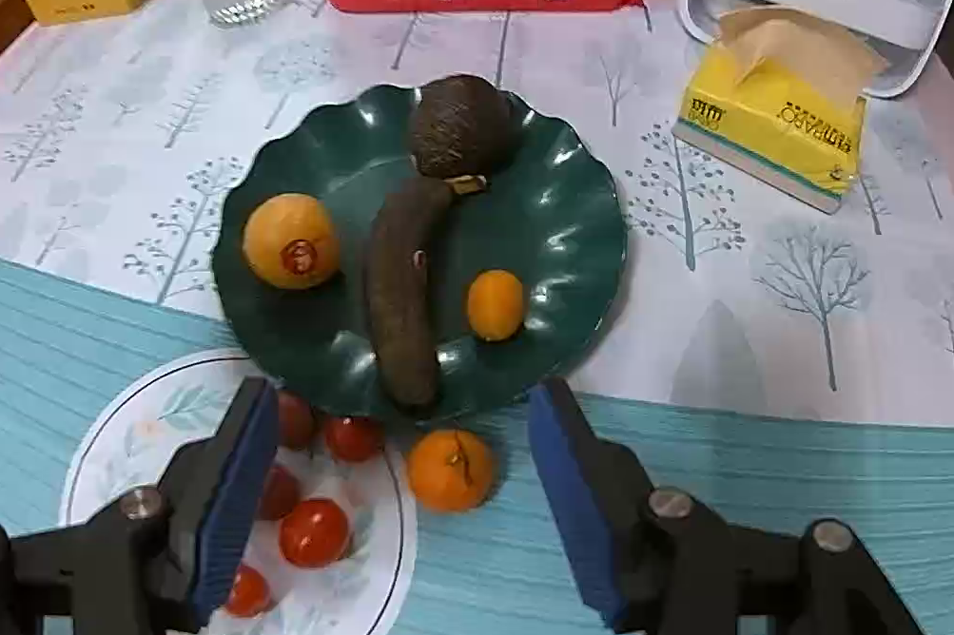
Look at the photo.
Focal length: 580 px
With the avocado seen at (458, 125) as the reference, is the large orange seen at (291, 240) to its left or right in the image?
left
Hey, can you tell me if the small orange fruit seen at (496, 305) is wider than 7 cm?
Nope.
in the photo, does the avocado seen at (458, 125) have to go down or up to get to the darkened banana seen at (405, 287)?
down
Considering the location of the avocado seen at (458, 125), what displacement along the camera's left/right, up/down and forward/back would the small orange fruit seen at (496, 305) need to reach it? Give it in centimeters. Count right and up and forward as positive.
(-1.4, 10.2, 5.3)
To get to the avocado seen at (458, 125), what vertical direction in the photo does the large orange seen at (291, 240) need to move in?
up
Is the large orange seen at (291, 240) too wide to fit in a gripper that opens to 4 cm?
Yep.
